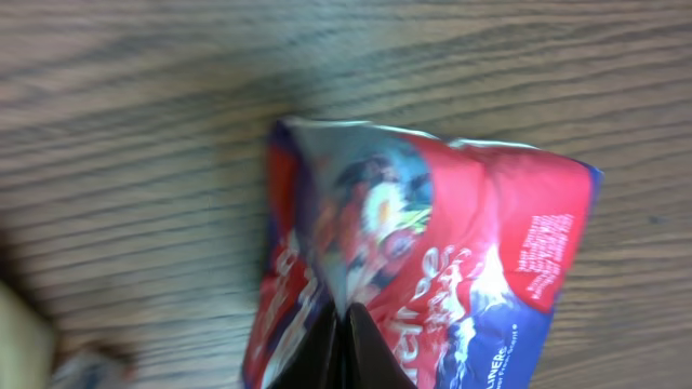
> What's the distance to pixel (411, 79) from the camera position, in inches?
6.2 in
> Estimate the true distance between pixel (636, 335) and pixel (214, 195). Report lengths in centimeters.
27.2 cm
